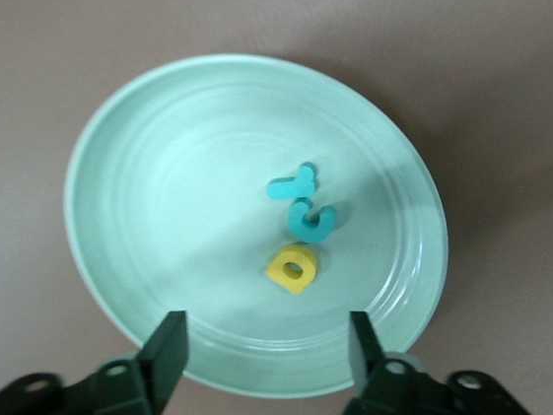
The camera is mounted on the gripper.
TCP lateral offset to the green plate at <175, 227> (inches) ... left: 2.2
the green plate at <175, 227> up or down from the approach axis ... up
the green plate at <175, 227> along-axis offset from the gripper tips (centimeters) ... 5.6
